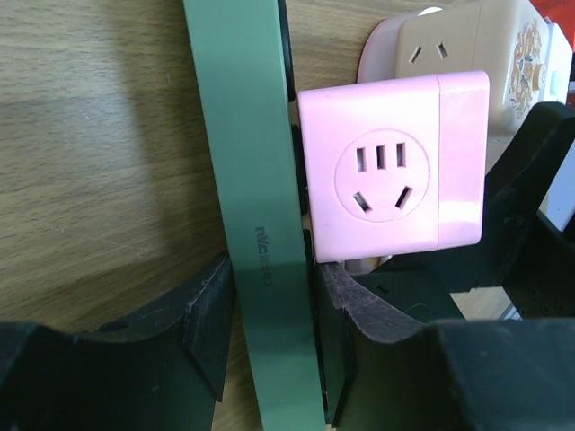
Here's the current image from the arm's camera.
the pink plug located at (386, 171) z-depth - 0.11 m
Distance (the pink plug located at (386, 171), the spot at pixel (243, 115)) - 0.05 m
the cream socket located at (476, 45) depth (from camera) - 0.15 m
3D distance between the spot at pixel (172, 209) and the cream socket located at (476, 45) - 0.15 m
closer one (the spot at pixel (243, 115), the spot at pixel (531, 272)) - The spot at pixel (243, 115)
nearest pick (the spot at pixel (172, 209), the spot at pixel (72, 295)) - The spot at pixel (72, 295)
